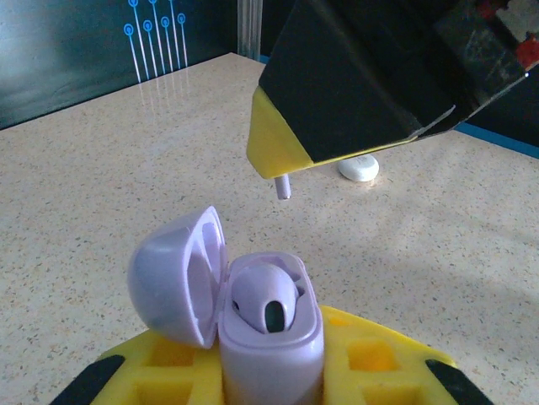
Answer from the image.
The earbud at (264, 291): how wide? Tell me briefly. To fit around the earbud at (264, 291), the fingers should spread 0.013 m.
